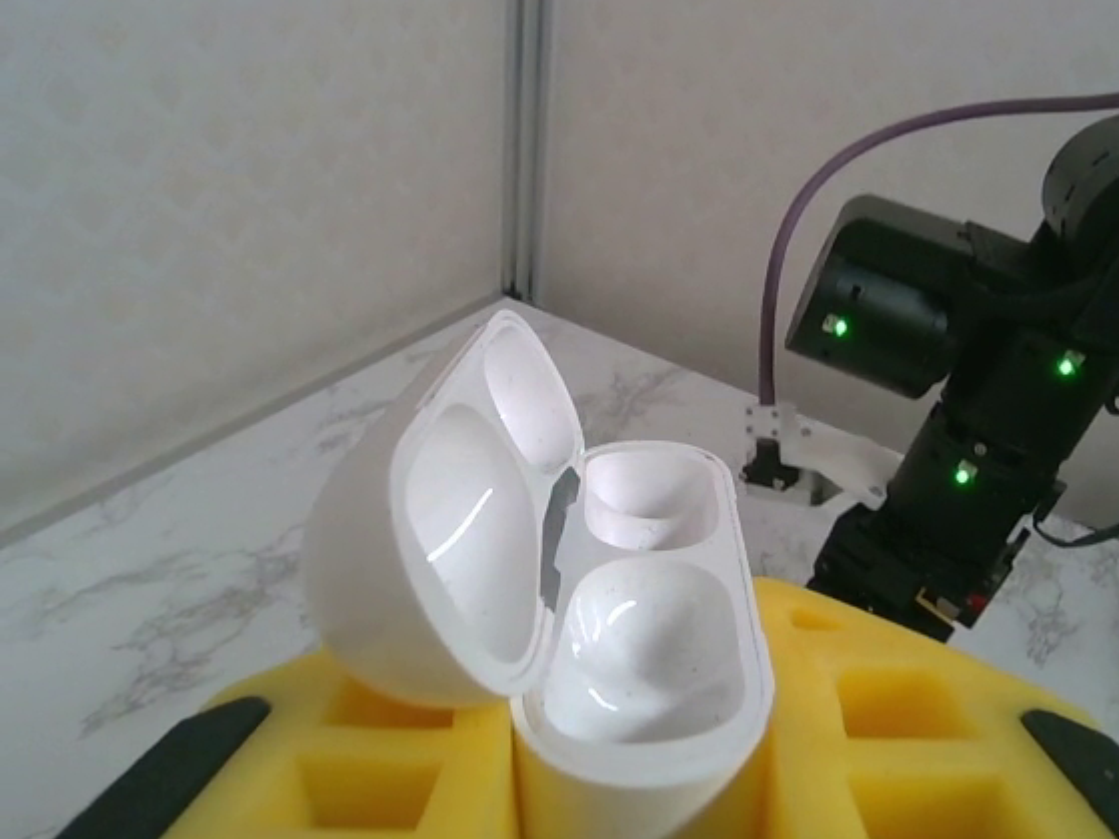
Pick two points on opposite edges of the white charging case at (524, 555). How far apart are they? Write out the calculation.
Physical span ≈ 4.0 cm
Endpoints: (384, 415), (738, 769)
Apparent span = √((738 - 384)² + (769 - 415)²) = 501 px
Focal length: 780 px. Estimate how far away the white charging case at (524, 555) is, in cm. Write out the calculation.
Depth = focal length × physical span / apparent span = 780 × 4.0 / 501 = 6.2 cm
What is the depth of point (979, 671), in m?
0.066
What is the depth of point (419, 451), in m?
0.064
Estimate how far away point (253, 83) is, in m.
0.577
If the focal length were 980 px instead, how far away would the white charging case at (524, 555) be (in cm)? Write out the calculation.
Depth = focal length × physical span / apparent span = 980 × 4.0 / 501 = 7.8 cm
